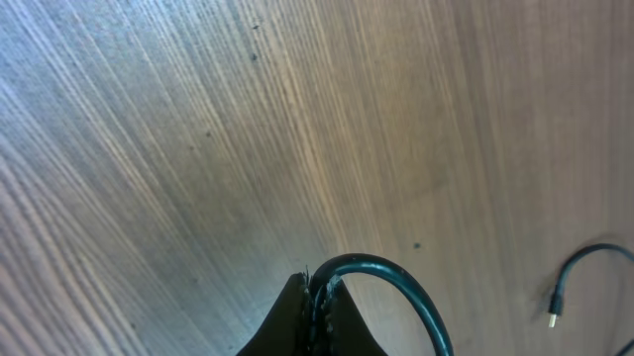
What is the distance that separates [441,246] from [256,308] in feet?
0.478

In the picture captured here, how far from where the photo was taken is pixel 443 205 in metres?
0.238

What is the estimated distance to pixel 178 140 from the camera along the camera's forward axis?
162 mm

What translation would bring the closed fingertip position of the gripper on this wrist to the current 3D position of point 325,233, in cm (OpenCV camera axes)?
(0.6, 0.2, 11.2)

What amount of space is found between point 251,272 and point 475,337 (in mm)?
233

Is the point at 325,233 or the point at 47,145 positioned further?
the point at 325,233

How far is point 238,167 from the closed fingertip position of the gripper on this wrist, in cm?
10.0

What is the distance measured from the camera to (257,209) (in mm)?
187

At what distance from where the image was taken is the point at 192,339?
0.637 feet

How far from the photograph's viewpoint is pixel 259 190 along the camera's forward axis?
0.184 meters

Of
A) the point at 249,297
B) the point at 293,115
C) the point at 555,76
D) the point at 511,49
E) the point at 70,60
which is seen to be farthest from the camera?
the point at 555,76

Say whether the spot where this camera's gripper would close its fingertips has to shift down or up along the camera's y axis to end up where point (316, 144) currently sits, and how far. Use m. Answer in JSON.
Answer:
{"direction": "up", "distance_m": 0.054}

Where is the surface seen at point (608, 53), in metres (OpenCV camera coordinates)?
(0.239, -0.103, 0.262)

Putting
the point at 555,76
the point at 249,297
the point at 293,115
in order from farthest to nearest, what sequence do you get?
the point at 555,76
the point at 249,297
the point at 293,115

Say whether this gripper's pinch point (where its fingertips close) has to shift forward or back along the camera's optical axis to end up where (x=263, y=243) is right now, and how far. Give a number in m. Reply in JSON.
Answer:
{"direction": "forward", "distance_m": 0.099}

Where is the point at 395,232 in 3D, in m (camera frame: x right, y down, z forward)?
(0.055, 0.038, 0.229)

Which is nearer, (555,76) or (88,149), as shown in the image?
(88,149)

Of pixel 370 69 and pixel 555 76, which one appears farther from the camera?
pixel 555 76

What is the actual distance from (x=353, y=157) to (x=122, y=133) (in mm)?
125

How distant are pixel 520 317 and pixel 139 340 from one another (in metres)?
0.335

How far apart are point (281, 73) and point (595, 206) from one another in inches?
13.21

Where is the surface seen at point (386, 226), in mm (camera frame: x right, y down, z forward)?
(48, 33, 224)

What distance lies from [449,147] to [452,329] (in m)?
0.167

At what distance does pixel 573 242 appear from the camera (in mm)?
315

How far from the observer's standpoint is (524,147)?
0.254m

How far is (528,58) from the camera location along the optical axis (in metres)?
0.232

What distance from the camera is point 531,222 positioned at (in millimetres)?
282
